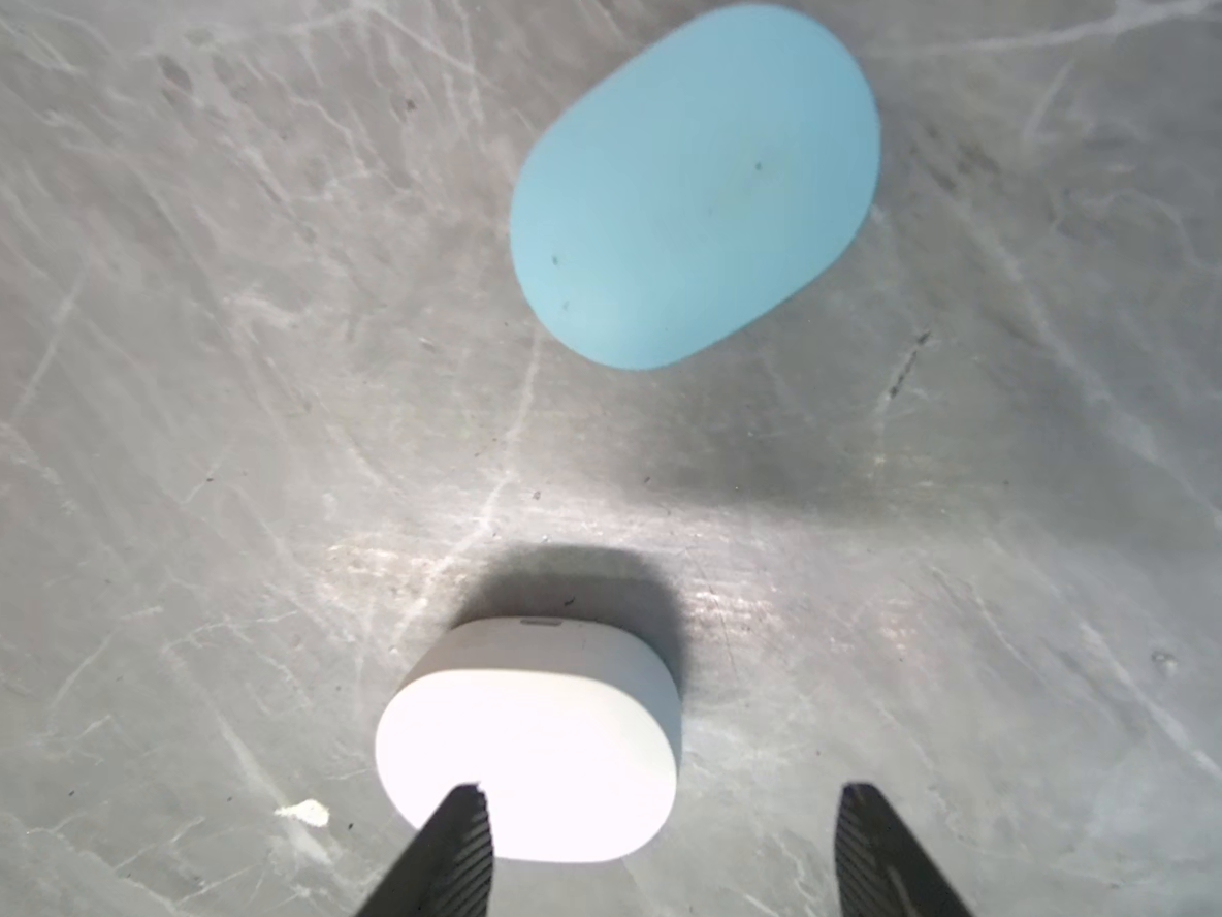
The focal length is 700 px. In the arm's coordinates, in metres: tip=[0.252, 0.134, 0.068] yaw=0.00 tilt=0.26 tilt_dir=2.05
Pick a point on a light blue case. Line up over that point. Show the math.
Light blue case: pixel (692, 183)
Where the gripper would land: (686, 609)
Error right in the picture: about 0.002 m
Error up in the picture: about 0.080 m
Picture right, in the arm's axes = (cos(yaw), sin(yaw)) = (cos(0.00), sin(0.00)) = (1.000, 0.000)
Picture up, in the arm's axes = (-sin(yaw), cos(yaw)) = (0.000, 1.000)
Move = error right * picture right + error up * picture up = 0.002 * (1.000, 0.000) + 0.080 * (0.000, 1.000) = (0.002, 0.080) m
Goal = tip + move = (0.252, 0.134) + (0.002, 0.080) = (0.254, 0.214) m
Length of the move = sqrt(0.002^2 + 0.080^2) = 0.080 m
Lined up already (within 0.02 m)? 0.080 >= 0.02, so no
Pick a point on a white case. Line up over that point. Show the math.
White case: pixel (542, 756)
Where the gripper would land: (686, 609)
Error right in the picture: about -0.026 m
Error up in the picture: about -0.018 m
Picture right, in the arm's axes = (cos(yaw), sin(yaw)) = (cos(0.00), sin(0.00)) = (1.000, 0.000)
Picture up, in the arm's axes = (-sin(yaw), cos(yaw)) = (0.000, 1.000)
Move = error right * picture right + error up * picture up = -0.026 * (1.000, 0.000) + (-0.018) * (0.000, 1.000) = (-0.026, -0.018) m
Goal = tip + move = (0.252, 0.134) + (-0.026, -0.018) = (0.226, 0.116) m
Length of the move = sqrt((-0.026)^2 + (-0.018)^2) = 0.032 m
Lined up already (within 0.02 m)? 0.032 >= 0.02, so no
